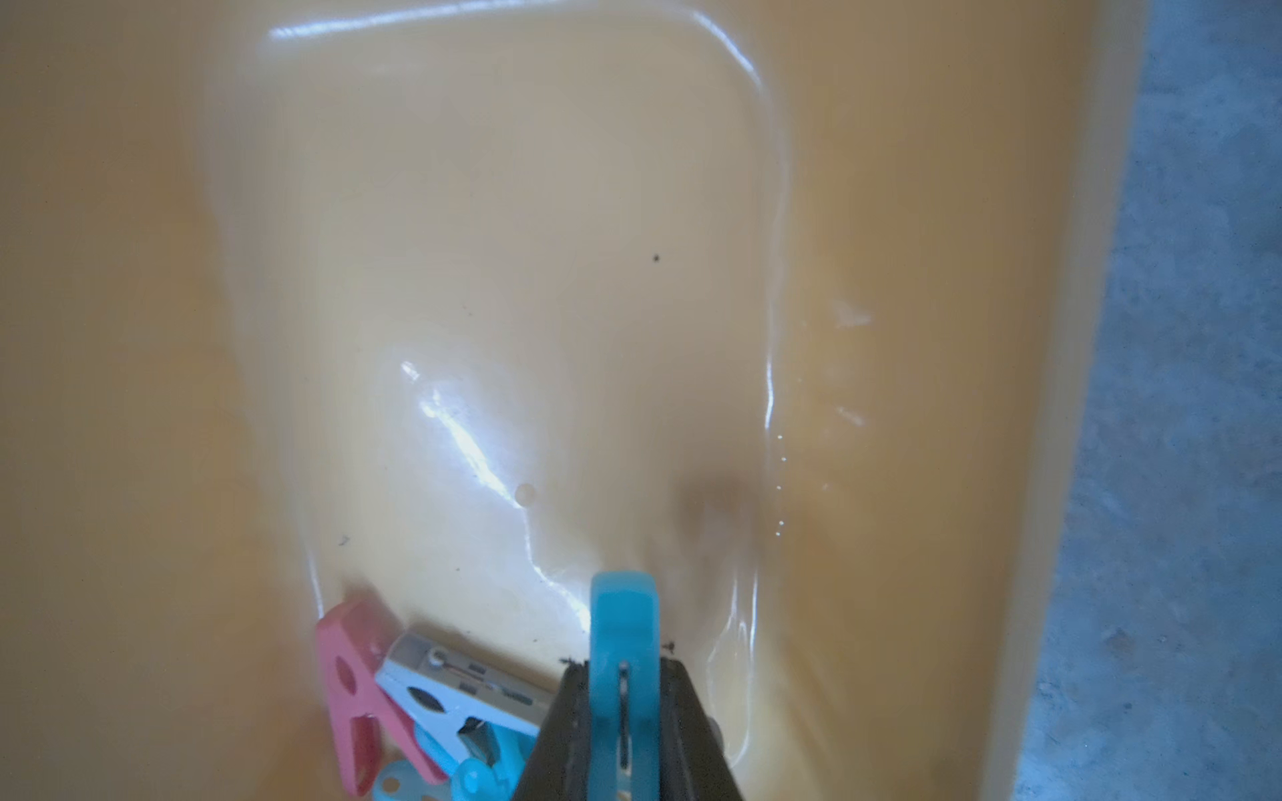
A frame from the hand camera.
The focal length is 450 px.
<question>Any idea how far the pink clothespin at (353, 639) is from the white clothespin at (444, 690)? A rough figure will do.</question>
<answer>3 cm</answer>
